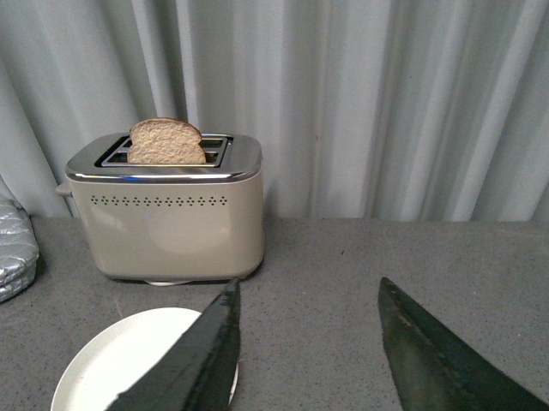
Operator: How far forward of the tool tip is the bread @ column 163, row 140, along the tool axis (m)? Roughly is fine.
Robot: It's 0.36 meters.
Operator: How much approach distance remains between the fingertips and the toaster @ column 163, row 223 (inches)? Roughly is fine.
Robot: About 12 inches, forward only.
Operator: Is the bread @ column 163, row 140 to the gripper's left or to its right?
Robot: left
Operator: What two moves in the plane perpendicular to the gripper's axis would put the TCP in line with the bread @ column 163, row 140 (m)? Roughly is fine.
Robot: Move the gripper 0.16 meters left and 0.08 meters down.
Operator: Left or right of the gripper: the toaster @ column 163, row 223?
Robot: My answer: left.
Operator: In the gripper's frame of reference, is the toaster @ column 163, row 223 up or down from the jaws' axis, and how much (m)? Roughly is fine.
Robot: Move the gripper 0.17 meters down.
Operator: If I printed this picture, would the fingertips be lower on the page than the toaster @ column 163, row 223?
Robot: Yes.
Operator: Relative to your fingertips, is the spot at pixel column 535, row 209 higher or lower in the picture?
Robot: The spot at pixel column 535, row 209 is higher in the picture.
